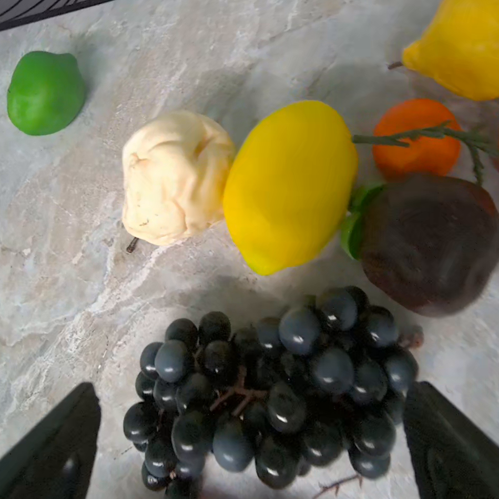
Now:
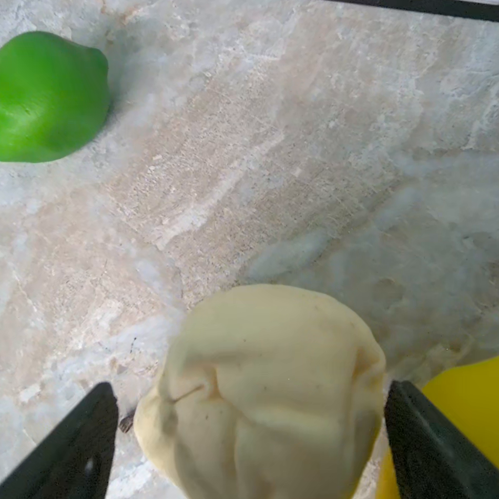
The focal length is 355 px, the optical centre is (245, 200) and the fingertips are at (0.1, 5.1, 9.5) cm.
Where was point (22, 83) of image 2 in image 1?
[30, 79]
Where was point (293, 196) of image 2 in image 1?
[197, 96]
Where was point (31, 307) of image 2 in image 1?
[68, 214]
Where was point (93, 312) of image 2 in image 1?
[102, 202]
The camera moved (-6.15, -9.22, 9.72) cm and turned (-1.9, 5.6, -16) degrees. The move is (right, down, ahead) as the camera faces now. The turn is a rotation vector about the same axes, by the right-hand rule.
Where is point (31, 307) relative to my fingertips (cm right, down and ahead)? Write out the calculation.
Same point in image 1: (68, 214)
Lens distortion: small
Without the rotation = (68, 214) rotated by (1.9, -5.6, 16) degrees = (27, 146)
Disparity in y = 146 - 307 = -161 px
Pixels from centre = 146 - 200 = -54 px
Depth = (focal length * move down - pixels from centre * move ahead) / disparity = (355 * (-9.22) - (-54) * 9.72) / (-161) = (-3273.1 - (-524.88)) / (-161) = -2748.22 / (-161) = 17.1 cm
Right of the camera ~ -10.4 cm
Down from the camera ~ 4.8 cm
From the fingertips = (right, down, depth) - fingertips = (-10.4, 4.8, 17.1) - (0.1, 5.1, 9.5) = (-10.5, -0.3, 7.6) cm
Between the fingers? no
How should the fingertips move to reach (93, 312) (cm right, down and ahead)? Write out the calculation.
Same point in image 1: (102, 202)
Lens distortion: small
Without the rotation = (102, 202) rotated by (1.9, -5.6, 16) degrees = (67, 144)
Disparity in y = 144 - 312 = -168 px
Pixels from centre = 144 - 200 = -56 px
Depth = (focal length * move down - pixels from centre * move ahead) / disparity = (355 * (-9.22) - (-56) * 9.72) / (-168) = (-3273.1 - (-544.32)) / (-168) = -2728.78 / (-168) = 16.2 cm
Right of the camera ~ -7.0 cm
Down from the camera ~ 4.8 cm
From the fingertips = (right, down, depth) - fingertips = (-7.0, 4.8, 16.2) - (0.1, 5.1, 9.5) = (-7.1, -0.3, 6.7) cm
Between the fingers? no
